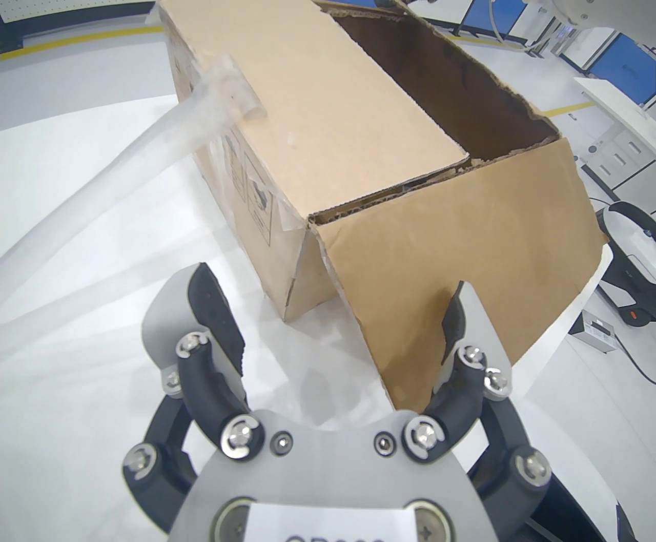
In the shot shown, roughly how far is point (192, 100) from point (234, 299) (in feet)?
0.554

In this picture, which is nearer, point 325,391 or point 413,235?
point 413,235

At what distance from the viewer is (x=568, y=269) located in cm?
18.6

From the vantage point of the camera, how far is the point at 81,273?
21.7 cm

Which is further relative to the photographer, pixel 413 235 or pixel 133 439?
pixel 133 439

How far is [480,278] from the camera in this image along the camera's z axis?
0.143 m

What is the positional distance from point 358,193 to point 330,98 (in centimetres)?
7.0

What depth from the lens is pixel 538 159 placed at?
18.1cm

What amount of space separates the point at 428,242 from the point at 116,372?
0.851 ft

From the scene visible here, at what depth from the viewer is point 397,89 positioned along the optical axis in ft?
0.521

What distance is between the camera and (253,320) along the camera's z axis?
0.786 ft

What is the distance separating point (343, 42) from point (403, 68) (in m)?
0.203

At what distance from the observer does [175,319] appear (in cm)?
8.4

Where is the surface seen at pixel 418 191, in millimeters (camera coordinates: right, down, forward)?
(45, -42, 128)

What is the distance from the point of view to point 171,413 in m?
0.074

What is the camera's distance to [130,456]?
6.3cm

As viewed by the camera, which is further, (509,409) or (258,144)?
(258,144)

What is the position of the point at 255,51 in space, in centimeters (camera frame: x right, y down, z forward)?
(-4.9, -14.0, 14.8)

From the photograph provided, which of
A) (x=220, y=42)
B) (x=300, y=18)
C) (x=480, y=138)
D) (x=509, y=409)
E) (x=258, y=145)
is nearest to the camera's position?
(x=509, y=409)

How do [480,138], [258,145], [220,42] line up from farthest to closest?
1. [480,138]
2. [220,42]
3. [258,145]

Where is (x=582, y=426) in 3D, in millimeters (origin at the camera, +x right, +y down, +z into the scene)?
(1147, 715, 1004)

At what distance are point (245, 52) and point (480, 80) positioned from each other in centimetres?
25.7

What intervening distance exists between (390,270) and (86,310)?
10.46 inches
